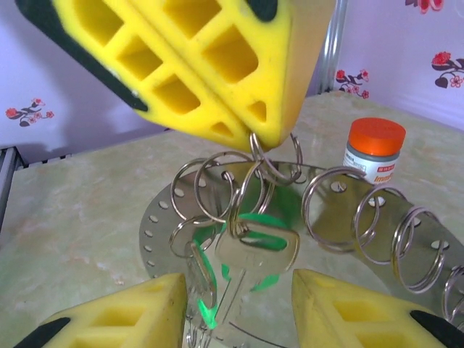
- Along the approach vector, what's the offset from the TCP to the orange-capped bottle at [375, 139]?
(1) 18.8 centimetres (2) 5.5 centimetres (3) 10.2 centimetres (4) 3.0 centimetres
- 1
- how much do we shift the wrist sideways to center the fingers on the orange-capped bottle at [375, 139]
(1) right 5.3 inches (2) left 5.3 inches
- 1
